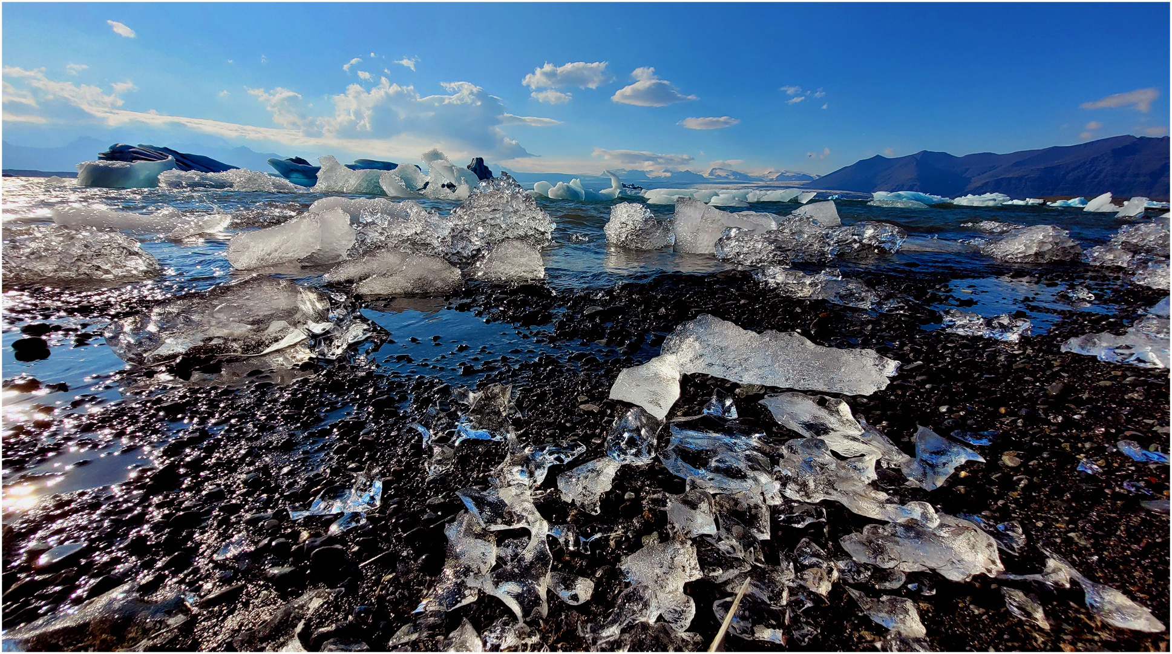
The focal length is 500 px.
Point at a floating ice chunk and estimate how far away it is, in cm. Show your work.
Position in the image: (235, 323)
Edge pixels: (103, 334), (361, 320)
Apparent span = √((361 - 103)² + (334 - 320)²) = 258 px
True span ≈ 44.3 cm
Depth = focal length × true span / apparent span = 500 × 44.3 / 258 = 85.9 cm
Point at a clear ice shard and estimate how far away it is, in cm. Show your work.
Position in the image: (749, 363)
Edge pixels: (620, 373), (897, 361)
Apparent span = √((897 - 620)² + (373 - 361)²) = 277 px
True span ≈ 45.2 cm
Depth = focal length × true span / apparent span = 500 × 45.2 / 277 = 81.6 cm
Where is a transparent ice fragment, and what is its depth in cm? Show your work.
Position in the image: (985, 325)
Edge pixels: (941, 320), (1029, 330)
Apparent span = √((1029 - 941)² + (330 - 320)²) = 89 px
True span ≈ 17.1 cm
Depth = focal length × true span / apparent span = 500 × 17.1 / 89 = 96.1 cm
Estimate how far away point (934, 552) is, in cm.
49.9
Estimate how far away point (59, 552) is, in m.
0.48
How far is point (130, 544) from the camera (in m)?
0.49
